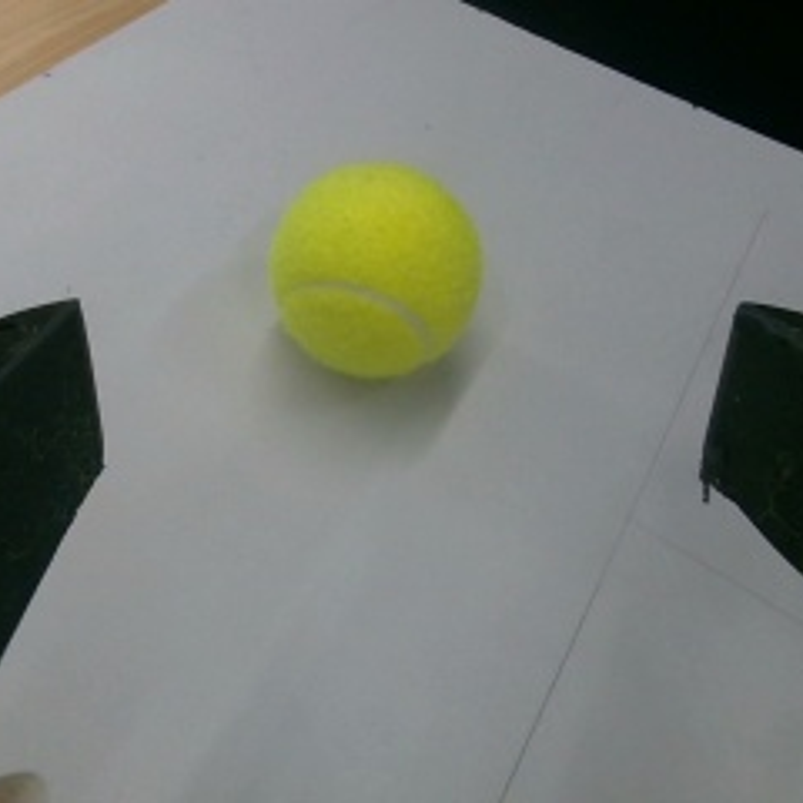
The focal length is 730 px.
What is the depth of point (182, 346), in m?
0.245
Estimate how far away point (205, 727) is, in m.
0.179
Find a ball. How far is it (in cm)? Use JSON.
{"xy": [376, 272], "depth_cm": 20.1}
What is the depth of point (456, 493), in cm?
22.7
